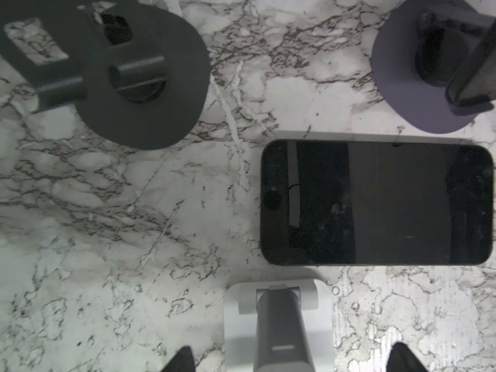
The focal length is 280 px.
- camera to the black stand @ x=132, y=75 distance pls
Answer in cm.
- Roughly 12.5 centimetres.
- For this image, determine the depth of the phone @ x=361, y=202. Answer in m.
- Close to 0.175 metres.
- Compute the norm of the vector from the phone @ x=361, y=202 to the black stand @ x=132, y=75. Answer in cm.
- It's about 13.6 centimetres.
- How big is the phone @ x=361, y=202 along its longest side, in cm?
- 14.6 centimetres, roughly.
